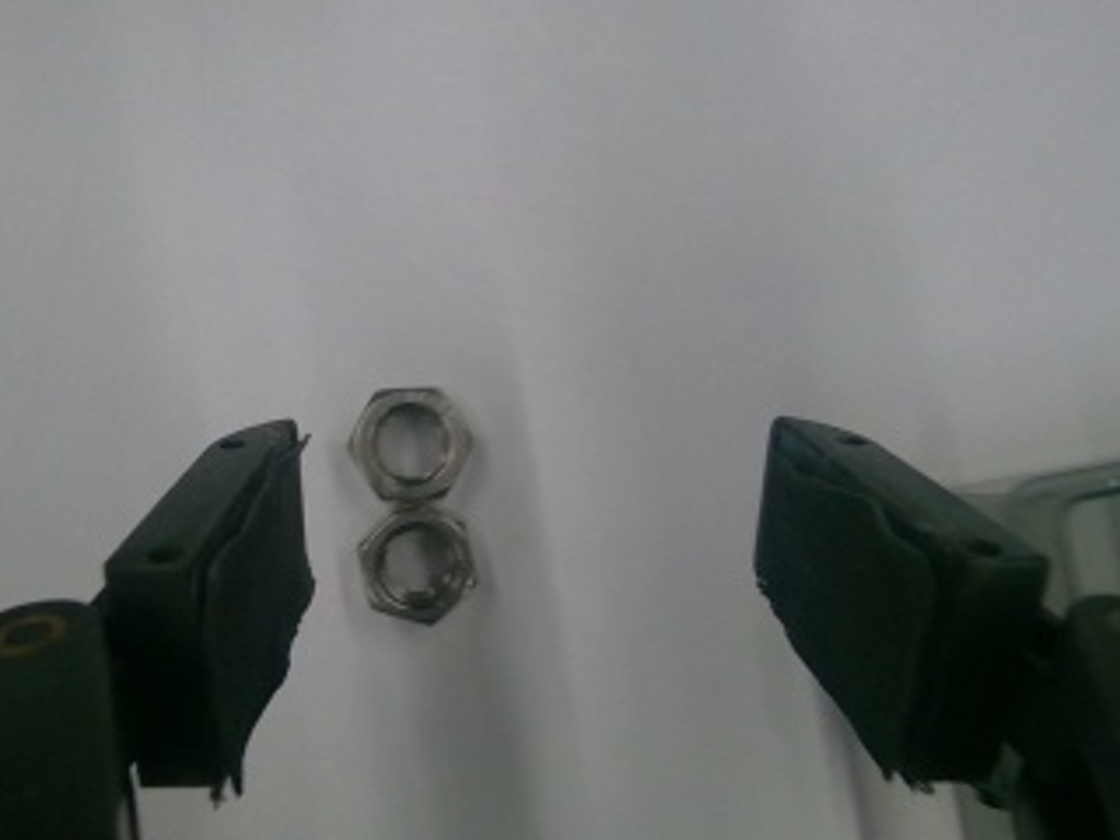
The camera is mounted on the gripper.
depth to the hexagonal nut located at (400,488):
5.6 inches
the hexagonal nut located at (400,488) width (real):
0.9 inches
